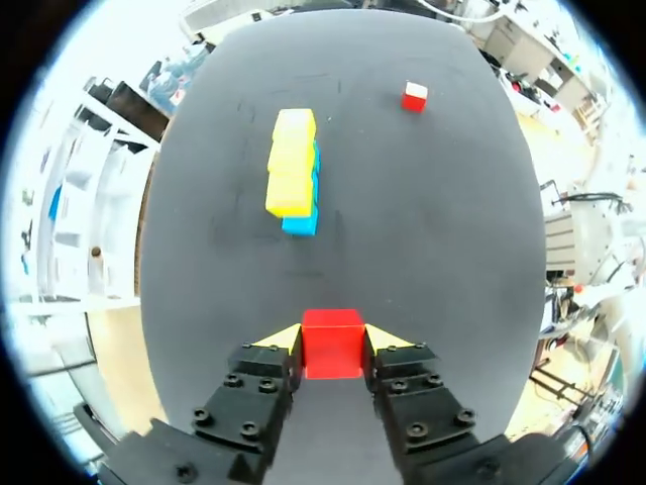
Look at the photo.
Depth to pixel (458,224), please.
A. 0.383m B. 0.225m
B
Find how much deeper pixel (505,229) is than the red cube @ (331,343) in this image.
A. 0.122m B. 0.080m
A
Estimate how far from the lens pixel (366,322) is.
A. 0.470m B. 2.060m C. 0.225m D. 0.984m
C
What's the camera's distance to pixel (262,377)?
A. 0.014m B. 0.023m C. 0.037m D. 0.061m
D
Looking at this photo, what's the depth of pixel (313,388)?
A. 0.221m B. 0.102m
A
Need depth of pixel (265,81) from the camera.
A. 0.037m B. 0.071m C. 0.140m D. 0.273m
D
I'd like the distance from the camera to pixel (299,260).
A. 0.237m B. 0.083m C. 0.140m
A
